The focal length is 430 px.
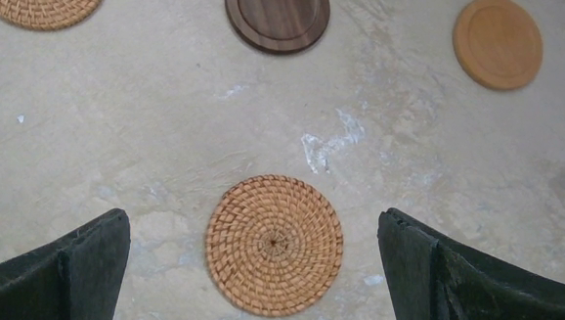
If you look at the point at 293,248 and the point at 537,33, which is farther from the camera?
the point at 537,33

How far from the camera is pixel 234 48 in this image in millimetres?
349

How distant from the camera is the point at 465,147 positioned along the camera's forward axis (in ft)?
1.249

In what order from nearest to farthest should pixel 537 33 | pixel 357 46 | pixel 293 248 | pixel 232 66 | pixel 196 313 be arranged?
pixel 196 313, pixel 293 248, pixel 232 66, pixel 357 46, pixel 537 33

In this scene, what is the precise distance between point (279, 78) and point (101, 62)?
141mm

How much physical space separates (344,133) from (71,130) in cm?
21.4

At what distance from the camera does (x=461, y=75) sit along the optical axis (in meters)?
0.393

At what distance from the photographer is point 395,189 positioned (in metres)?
0.358

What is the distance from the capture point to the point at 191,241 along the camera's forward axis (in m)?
0.314

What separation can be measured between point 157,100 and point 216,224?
0.350 ft

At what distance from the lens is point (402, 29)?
38.8 centimetres

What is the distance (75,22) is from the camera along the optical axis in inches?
12.67

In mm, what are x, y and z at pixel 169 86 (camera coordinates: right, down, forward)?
(-89, -58, 331)

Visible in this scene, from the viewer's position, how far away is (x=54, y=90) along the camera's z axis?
0.311 m

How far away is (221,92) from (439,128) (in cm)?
19.1

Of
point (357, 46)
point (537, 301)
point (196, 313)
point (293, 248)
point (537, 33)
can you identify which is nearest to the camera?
point (537, 301)

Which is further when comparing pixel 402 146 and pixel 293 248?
pixel 402 146

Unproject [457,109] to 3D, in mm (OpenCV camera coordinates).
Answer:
(155, -45, 386)

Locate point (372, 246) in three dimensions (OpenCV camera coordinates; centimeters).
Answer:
(7.2, 7.0, 34.5)

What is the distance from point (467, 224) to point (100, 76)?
324 millimetres

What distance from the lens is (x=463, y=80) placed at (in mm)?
393

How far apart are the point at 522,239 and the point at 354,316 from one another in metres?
0.168

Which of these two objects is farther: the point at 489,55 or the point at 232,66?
the point at 489,55
